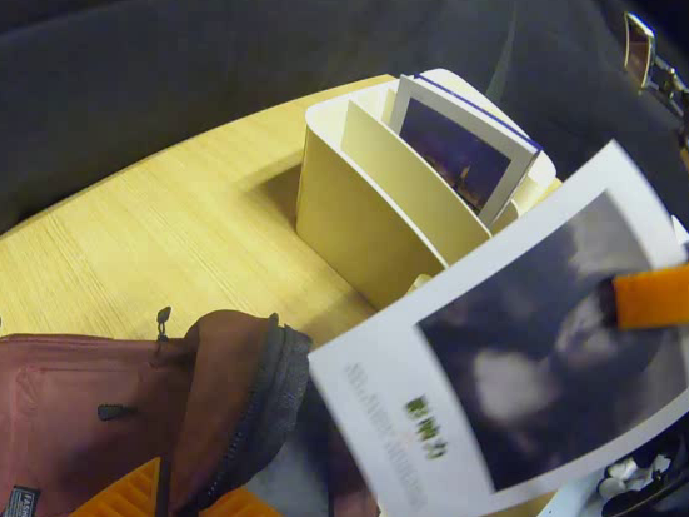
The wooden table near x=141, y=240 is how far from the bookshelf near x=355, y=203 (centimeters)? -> 26.7 cm
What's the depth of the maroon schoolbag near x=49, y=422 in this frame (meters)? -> 0.221 m
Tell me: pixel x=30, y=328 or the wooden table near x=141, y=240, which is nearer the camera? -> Pixel x=30, y=328
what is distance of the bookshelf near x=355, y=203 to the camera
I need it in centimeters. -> 40.0 cm
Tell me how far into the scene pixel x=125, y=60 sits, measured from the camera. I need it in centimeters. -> 34.8 cm
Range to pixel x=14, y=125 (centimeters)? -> 29.4 cm
